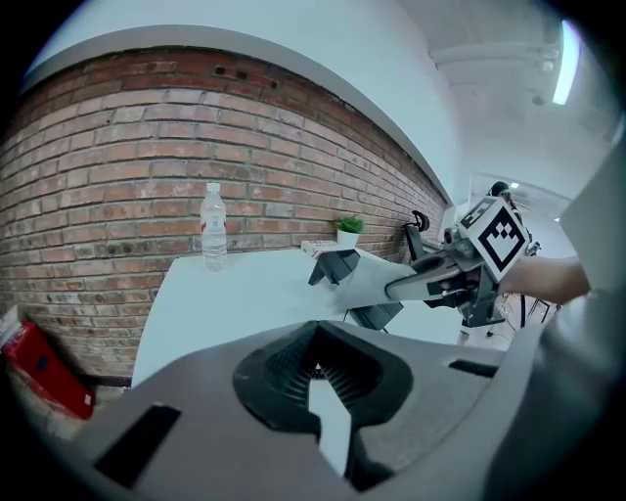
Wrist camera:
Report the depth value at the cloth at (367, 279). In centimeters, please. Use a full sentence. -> The camera's distance to the cloth at (367, 279) comes out to 22 cm.
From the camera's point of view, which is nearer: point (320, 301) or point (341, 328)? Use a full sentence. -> Looking at point (320, 301) and point (341, 328), what sits nearer the lens is point (341, 328).
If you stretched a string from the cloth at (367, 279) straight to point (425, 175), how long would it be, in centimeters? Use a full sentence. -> The distance from the cloth at (367, 279) to point (425, 175) is 162 cm.
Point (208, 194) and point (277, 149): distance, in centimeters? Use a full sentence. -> Point (208, 194) and point (277, 149) sit about 30 cm from each other.
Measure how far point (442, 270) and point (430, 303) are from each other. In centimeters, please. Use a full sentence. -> The Euclidean distance from point (442, 270) to point (430, 303) measures 8 cm.
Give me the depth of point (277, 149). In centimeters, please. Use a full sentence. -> The photo places point (277, 149) at a depth of 46 cm.
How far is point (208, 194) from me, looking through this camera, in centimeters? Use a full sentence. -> The depth of point (208, 194) is 31 cm.
